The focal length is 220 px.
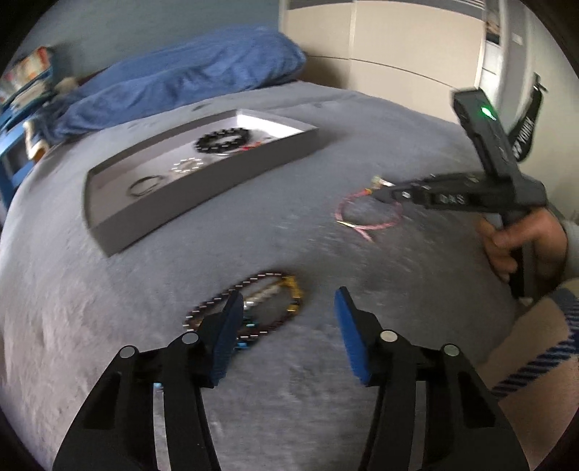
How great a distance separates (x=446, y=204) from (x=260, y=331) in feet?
0.552

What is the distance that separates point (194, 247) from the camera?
0.549ft

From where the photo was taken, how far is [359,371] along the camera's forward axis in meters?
0.068

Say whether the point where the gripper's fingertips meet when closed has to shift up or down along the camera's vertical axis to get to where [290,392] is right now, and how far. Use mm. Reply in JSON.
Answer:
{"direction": "down", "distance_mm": 45}

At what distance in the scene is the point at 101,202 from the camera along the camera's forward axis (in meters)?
0.213

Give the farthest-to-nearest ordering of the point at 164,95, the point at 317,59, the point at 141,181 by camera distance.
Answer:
1. the point at 317,59
2. the point at 164,95
3. the point at 141,181

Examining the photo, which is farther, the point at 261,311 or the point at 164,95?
the point at 164,95

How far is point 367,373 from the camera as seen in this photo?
6.1 centimetres

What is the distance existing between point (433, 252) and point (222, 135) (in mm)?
343

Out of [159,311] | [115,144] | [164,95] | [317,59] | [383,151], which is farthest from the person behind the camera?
[317,59]

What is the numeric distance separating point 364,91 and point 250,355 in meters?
1.657

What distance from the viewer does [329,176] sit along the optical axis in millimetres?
251

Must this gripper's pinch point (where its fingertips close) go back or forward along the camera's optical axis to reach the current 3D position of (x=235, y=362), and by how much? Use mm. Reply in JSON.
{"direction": "back", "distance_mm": 22}

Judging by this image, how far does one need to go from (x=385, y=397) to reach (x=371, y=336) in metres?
0.030

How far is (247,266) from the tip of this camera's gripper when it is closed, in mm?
43

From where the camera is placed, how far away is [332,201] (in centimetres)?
21.4

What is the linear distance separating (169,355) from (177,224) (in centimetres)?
15.0

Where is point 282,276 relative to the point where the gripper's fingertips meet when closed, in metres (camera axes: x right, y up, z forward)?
(-0.005, 0.010, 0.017)

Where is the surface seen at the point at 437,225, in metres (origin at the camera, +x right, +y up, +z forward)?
(0.149, 0.014, 0.190)

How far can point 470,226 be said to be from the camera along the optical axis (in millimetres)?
191

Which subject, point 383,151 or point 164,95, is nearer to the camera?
point 383,151

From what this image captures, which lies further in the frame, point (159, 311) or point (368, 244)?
point (368, 244)

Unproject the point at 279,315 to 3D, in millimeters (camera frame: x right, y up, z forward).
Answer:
(-7, -46, 130)

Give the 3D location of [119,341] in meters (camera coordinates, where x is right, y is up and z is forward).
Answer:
(-0.115, -0.069, 0.106)

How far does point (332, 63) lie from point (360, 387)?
6.147 ft

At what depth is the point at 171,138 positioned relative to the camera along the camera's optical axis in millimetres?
300

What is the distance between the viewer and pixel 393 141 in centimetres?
36.4
